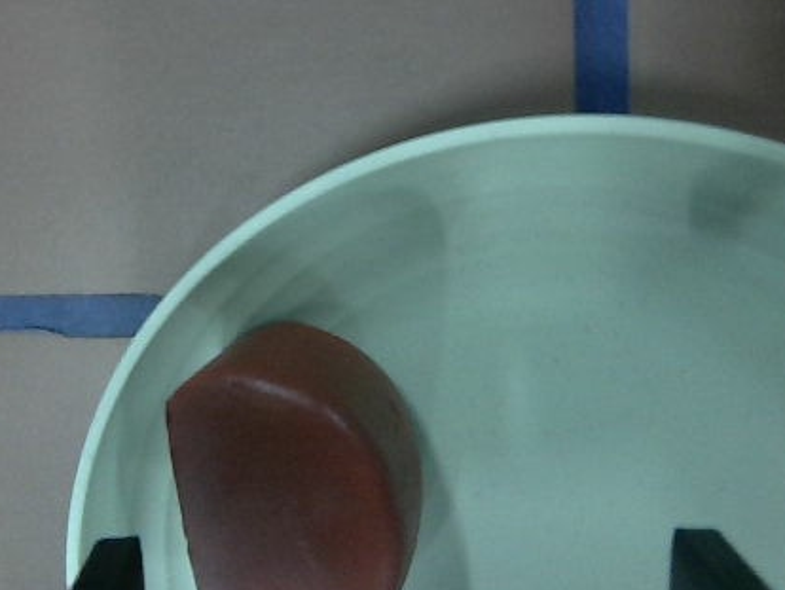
How should I move, left or right, to get my gripper in line with the reddish-brown bun at column 291, row 516? Answer in a sentence. -> Pretty sure it's left.
Range to the reddish-brown bun at column 291, row 516? Give it in centimetres. Tell me briefly. -> 15.4 centimeters from the camera.
